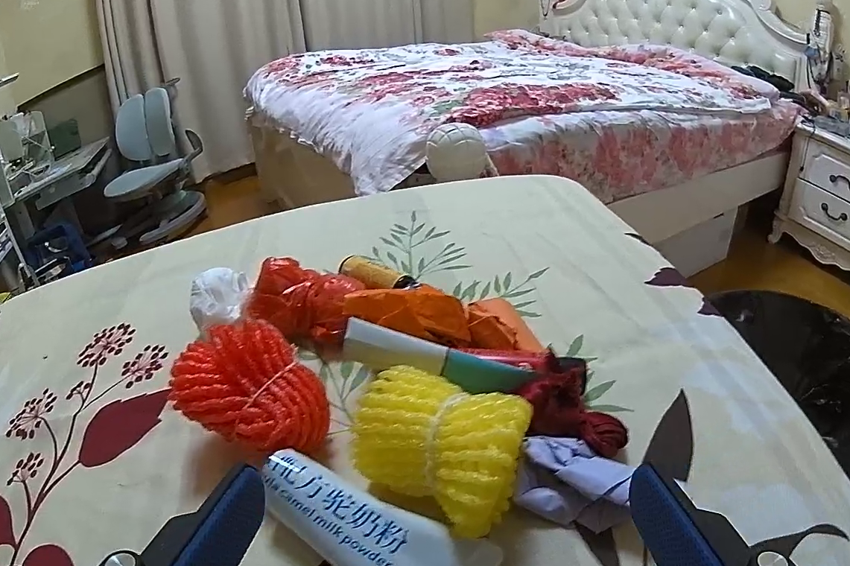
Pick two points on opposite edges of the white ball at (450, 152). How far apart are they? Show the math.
Real size ~ 8.6 cm
Edge pixels: (426, 155), (485, 148)
Size in pixels = sqrt((485 - 426)**2 + (155 - 148)**2) = 59 px
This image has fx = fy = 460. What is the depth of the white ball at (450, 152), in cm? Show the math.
Distance from the camera = focal length * real size / size in pixels = 460 * 8.6 / 59 = 67.1 cm
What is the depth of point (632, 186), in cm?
93.4
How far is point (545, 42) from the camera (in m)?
2.038
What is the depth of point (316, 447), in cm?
20.6
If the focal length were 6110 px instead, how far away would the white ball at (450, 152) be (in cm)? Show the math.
Distance from the camera = focal length * real size / size in pixels = 6110 * 8.6 / 59 = 890.6 cm
